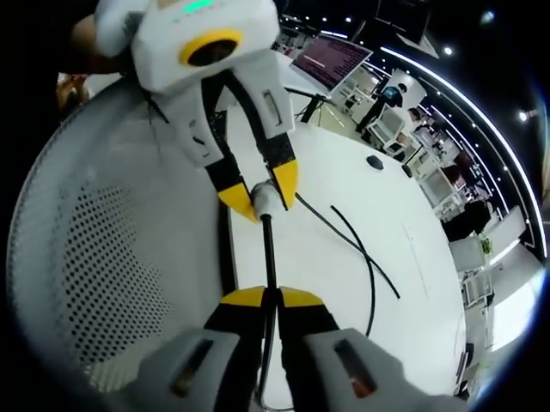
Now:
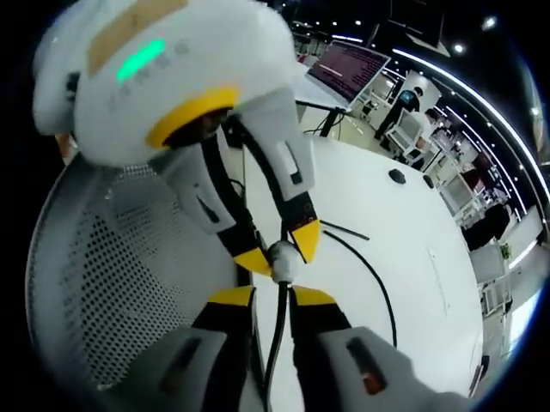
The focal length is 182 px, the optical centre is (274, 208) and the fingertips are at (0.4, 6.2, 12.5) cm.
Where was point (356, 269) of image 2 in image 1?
[333, 246]
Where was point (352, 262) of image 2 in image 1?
[329, 236]
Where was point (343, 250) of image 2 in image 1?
[320, 223]
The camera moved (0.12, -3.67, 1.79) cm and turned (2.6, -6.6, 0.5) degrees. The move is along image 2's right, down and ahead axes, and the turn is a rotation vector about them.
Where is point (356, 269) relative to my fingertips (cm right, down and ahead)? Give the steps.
In image 1: (333, 246)
Lens distortion: too large to triangulate
Depth: about 31.8 cm
Right of the camera: about 16.1 cm
Down from the camera: about 12.2 cm
Offset = (right, down, depth) - fingertips = (16.1, 12.2, 31.8) - (0.4, 6.2, 12.5) = (15.7, 6.0, 19.3) cm
Between the fingers? no
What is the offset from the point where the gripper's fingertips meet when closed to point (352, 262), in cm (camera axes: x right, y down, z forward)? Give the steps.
In image 1: (329, 236)
Lens distortion: too large to triangulate
Depth: about 32.7 cm
Right of the camera: about 15.6 cm
Down from the camera: about 10.8 cm
Offset = (right, down, depth) - fingertips = (15.6, 10.8, 32.7) - (0.4, 6.2, 12.5) = (15.2, 4.6, 20.2) cm
Between the fingers? no
